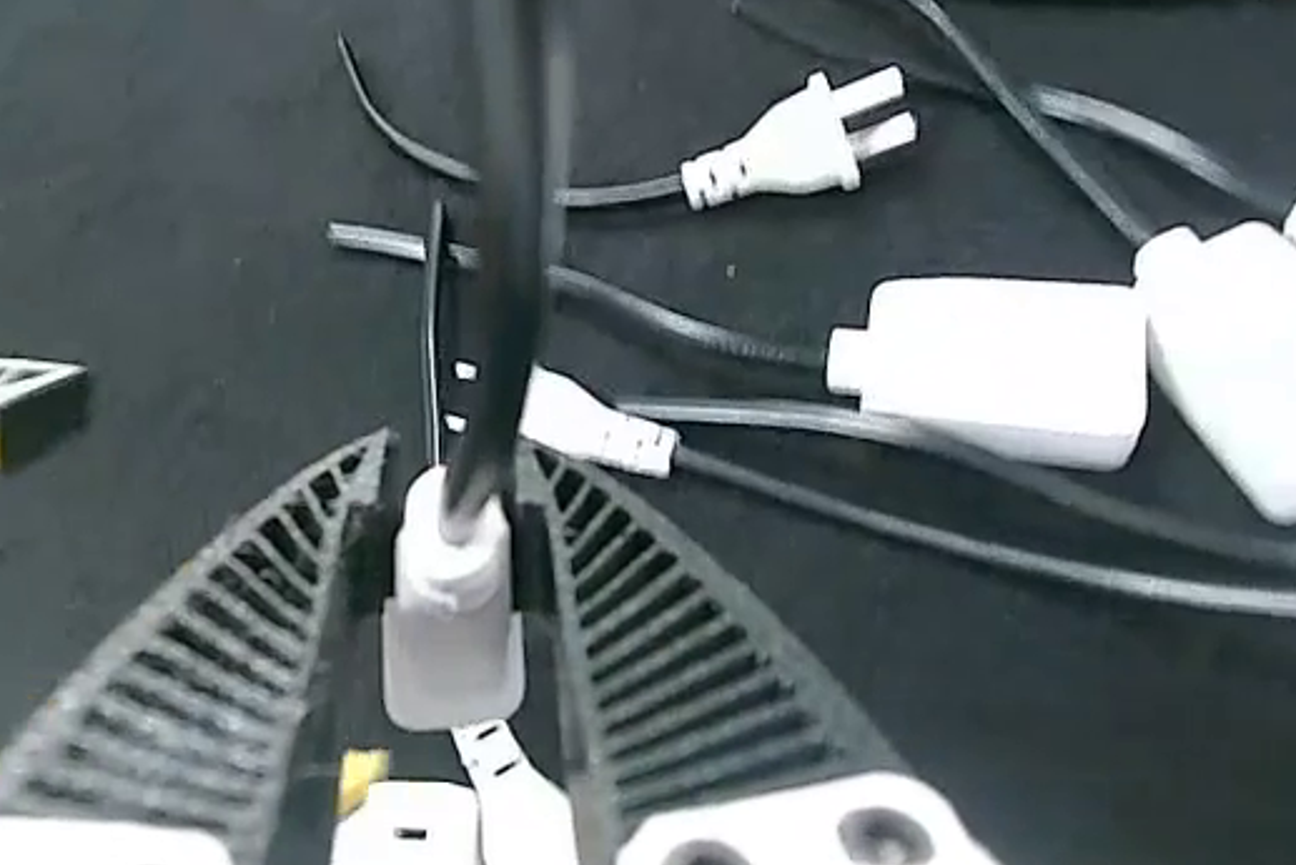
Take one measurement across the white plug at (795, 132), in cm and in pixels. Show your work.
Actual span: about 2.3 cm
Endpoints: (791, 97), (804, 194)
Apparent span = sqrt((804 - 791)^2 + (194 - 97)^2) = 98 px
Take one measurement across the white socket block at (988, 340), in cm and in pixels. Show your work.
Actual span: about 3.4 cm
Endpoints: (985, 446), (991, 278)
Apparent span = sqrt((991 - 985)^2 + (446 - 278)^2) = 168 px
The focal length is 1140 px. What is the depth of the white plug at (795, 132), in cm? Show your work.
Distance = focal length * actual span / apparent span = 1140 * 2.3 / 98 = 26.8 cm
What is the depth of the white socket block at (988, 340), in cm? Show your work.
Distance = focal length * actual span / apparent span = 1140 * 3.4 / 168 = 23.1 cm
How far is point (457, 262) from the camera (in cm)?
29.6
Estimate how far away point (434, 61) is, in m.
0.337
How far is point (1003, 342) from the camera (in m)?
0.220
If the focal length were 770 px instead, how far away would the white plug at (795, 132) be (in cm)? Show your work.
Distance = focal length * actual span / apparent span = 770 * 2.3 / 98 = 18.1 cm
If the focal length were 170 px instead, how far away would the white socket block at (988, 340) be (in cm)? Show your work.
Distance = focal length * actual span / apparent span = 170 * 3.4 / 168 = 3.4 cm
